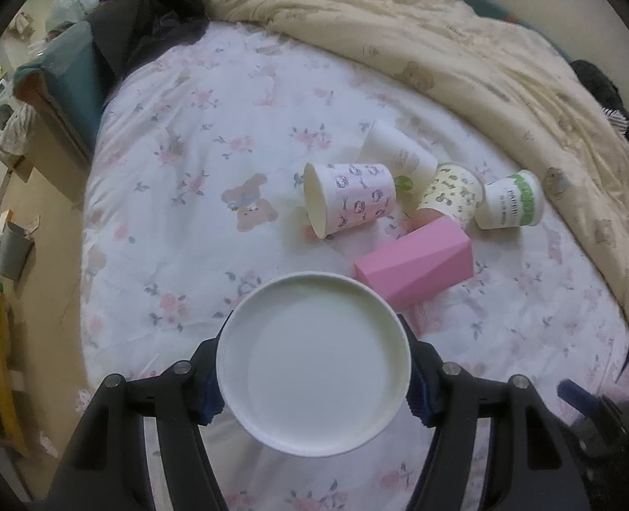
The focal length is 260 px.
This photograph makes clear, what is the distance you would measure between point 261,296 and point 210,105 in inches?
13.83

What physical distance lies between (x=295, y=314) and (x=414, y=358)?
0.144ft

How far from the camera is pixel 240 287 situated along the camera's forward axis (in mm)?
223

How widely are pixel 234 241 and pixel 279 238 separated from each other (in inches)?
1.73

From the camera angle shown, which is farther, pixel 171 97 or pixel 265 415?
pixel 171 97

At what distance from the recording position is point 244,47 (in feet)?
1.249

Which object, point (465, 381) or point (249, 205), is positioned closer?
point (465, 381)

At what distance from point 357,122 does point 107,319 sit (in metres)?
0.382

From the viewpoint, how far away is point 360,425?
0.210 ft

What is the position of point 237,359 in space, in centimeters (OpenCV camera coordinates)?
(-2.3, 3.2, 7.0)

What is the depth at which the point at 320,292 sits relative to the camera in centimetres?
7.8

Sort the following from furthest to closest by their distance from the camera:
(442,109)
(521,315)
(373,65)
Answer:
(373,65)
(442,109)
(521,315)

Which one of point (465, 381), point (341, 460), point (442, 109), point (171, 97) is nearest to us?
point (465, 381)

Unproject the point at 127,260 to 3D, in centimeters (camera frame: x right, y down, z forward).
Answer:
(-19.1, 0.5, 21.1)

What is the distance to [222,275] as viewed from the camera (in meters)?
0.226

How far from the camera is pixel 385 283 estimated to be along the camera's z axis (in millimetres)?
192

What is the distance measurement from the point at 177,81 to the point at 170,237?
30.7 cm

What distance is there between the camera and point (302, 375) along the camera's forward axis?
0.070m

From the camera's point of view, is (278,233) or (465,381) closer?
(465,381)

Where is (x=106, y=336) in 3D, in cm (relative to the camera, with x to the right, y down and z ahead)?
(-19.7, 7.7, 17.4)

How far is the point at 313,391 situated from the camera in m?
0.068

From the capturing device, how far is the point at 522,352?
0.211m

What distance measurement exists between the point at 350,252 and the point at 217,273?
0.128 metres
